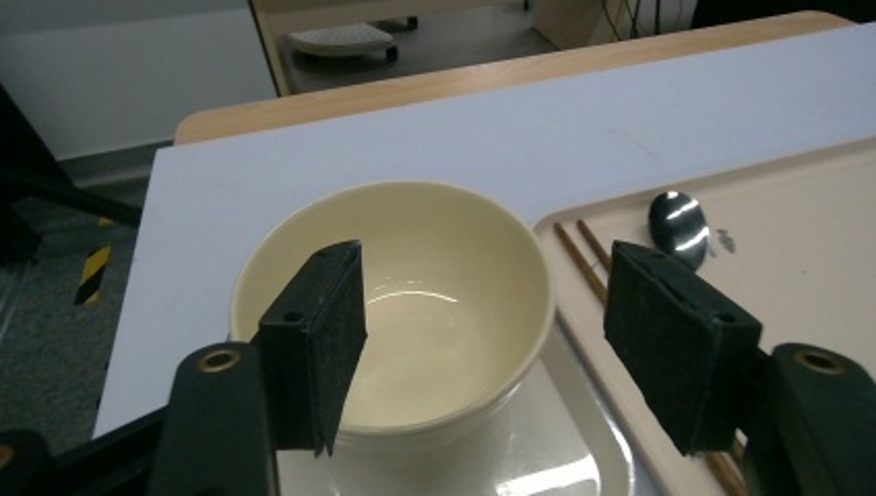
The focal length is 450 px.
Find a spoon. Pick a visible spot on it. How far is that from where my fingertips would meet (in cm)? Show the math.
Where the fingertips would meet: pixel (479, 273), depth ≈ 11.2 cm
Spoon: pixel (676, 220), depth ≈ 25.5 cm
Ahead = object depth - fingertip depth = 25.5 - 11.2 = 14.3 cm
Right of the fingertips ≈ 12.7 cm
Down from the fingertips ≈ -2.2 cm
Total distance = √(ahead² + right² + down²) = √(14.3² + 12.7² + (-2.2)²) = 19.3 cm
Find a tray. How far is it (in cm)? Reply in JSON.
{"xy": [790, 207], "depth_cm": 28.7}
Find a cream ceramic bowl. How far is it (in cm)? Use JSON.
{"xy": [455, 265], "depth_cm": 22.0}
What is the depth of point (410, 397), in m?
0.20
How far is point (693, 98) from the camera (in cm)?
38.9
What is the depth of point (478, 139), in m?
0.35
